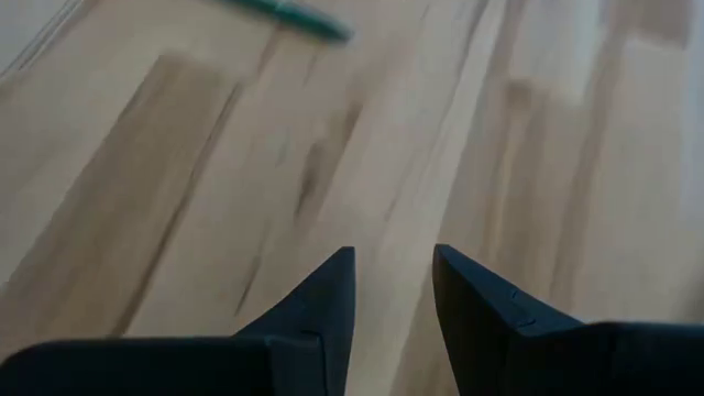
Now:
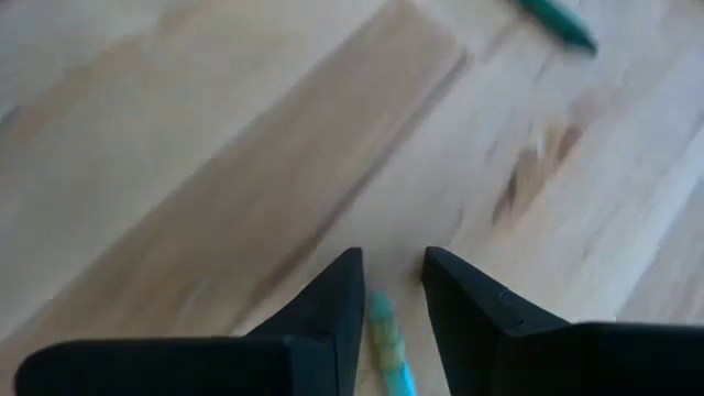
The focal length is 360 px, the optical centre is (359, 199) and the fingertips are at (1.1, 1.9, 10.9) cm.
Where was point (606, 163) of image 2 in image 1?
[386, 127]
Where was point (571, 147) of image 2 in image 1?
[355, 123]
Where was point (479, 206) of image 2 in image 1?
[282, 210]
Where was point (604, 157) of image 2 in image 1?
[383, 123]
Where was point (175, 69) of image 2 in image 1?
out of view
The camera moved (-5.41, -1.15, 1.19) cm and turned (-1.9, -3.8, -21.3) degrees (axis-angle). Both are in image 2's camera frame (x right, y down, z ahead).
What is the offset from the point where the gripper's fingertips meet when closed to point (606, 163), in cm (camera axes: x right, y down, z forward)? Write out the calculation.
In image 1: (386, 127)
Lens distortion: small
Corrected for the turn = (386, 127) rotated by (1.9, 3.8, 21.3) degrees = (437, 133)
Shift in x = 437 - 606 = -169 px
Pixels from centre = 437 - 359 = 78 px
Depth = (focal length * move right - pixels from centre * move ahead) / shift = (360 * (-5.41) - 78 * 1.19) / (-169) = (-1947.6 - 92.82) / (-169) = -2040.42 / (-169) = 12.1 cm
Right of the camera = (x - centre x) * depth / focal length = (606 - 359) * 12.1 / 360 = 8.3 cm
Down from the camera = (y - centre y) * depth / focal length = (163 - 199) * 12.1 / 360 = -1.2 cm
Offset = (right, down, depth) - fingertips = (8.3, -1.2, 12.1) - (1.1, 1.9, 10.9) = (7.2, -3.1, 1.2) cm
Between the fingers? no
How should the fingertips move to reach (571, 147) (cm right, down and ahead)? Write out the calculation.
In image 1: (355, 123)
Lens distortion: small
Corrected for the turn = (355, 123) rotated by (1.9, 3.8, 21.3) degrees = (409, 119)
Shift in x = 409 - 571 = -162 px
Pixels from centre = 409 - 359 = 50 px
Depth = (focal length * move right - pixels from centre * move ahead) / shift = (360 * (-5.41) - 50 * 1.19) / (-162) = (-1947.6 - 59.5) / (-162) = -2007.1 / (-162) = 12.4 cm
Right of the camera = (x - centre x) * depth / focal length = (571 - 359) * 12.4 / 360 = 7.3 cm
Down from the camera = (y - centre y) * depth / focal length = (147 - 199) * 12.4 / 360 = -1.8 cm
Offset = (right, down, depth) - fingertips = (7.3, -1.8, 12.4) - (1.1, 1.9, 10.9) = (6.2, -3.7, 1.5) cm
Between the fingers? no
